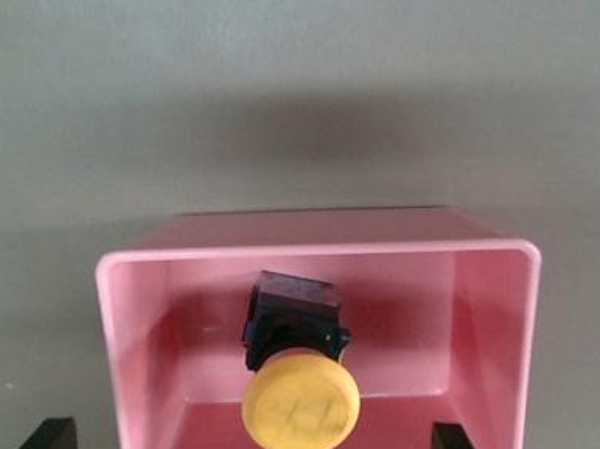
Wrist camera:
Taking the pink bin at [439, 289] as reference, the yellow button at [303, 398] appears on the left side in the photo.
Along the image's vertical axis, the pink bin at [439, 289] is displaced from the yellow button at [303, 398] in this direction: up.
